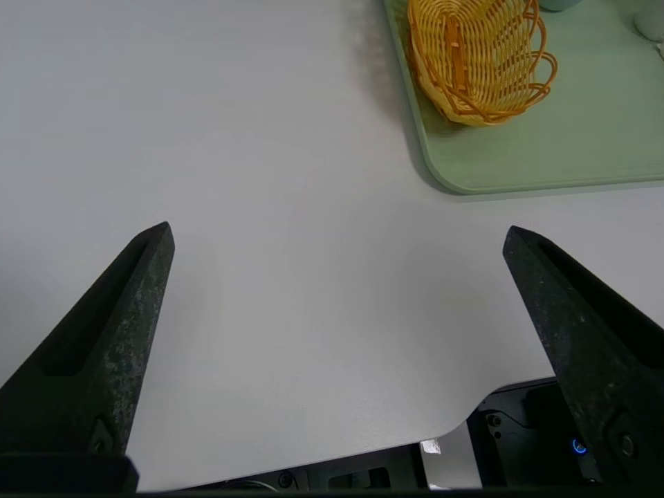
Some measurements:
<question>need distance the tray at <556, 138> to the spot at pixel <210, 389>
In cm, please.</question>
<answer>34.8 cm.</answer>
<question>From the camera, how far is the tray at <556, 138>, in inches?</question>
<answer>15.6 in.</answer>
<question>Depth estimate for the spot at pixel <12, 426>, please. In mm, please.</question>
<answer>62 mm.</answer>
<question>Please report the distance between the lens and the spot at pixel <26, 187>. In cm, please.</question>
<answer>28.7 cm.</answer>
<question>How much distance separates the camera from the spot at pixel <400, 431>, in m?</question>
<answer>0.291 m.</answer>
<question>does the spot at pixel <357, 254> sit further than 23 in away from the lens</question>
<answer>No.</answer>
